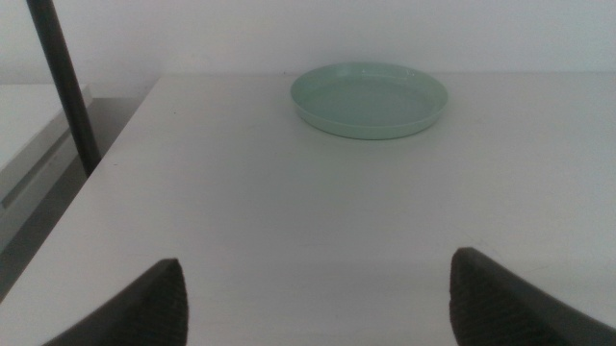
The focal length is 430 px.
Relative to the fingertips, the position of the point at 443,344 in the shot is lower.
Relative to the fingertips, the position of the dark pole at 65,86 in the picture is higher.
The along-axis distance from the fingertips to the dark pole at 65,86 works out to 30.0 cm.
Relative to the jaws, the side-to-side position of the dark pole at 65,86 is 22.1 cm to the left.
